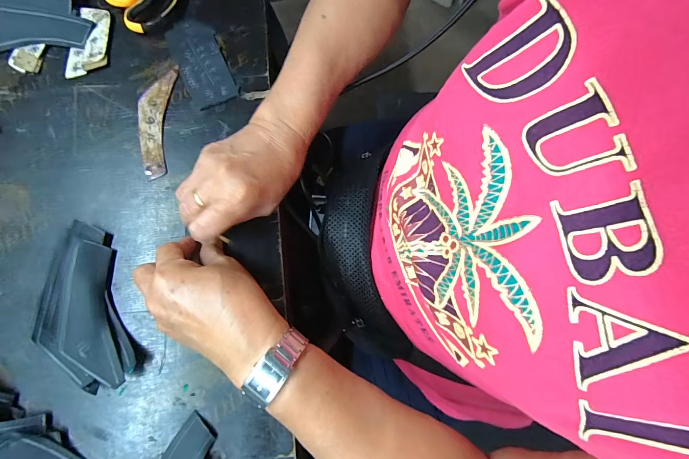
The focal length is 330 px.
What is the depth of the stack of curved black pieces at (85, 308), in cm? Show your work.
Edges: (75, 221), (110, 388)
True size ≈ 15.4 cm
Size in pixels = √((110 - 75)² + (388 - 221)²) = 171 px
Distance from the camera = focal length · true size / size in pixels = 330 · 15.4 / 171 = 29.7 cm
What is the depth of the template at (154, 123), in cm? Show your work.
Edges: (168, 70), (154, 179)
True size ≈ 11.7 cm
Size in pixels = √((168 - 154)² + (179 - 70)²) = 110 px
Distance from the camera = focal length · true size / size in pixels = 330 · 11.7 / 110 = 35.1 cm
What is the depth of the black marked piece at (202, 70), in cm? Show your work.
Edges: (182, 21), (219, 105)
True size ≈ 10.3 cm
Size in pixels = √((219 - 182)² + (105 - 21)²) = 92 px
Distance from the camera = focal length · true size / size in pixels = 330 · 10.3 / 92 = 36.9 cm
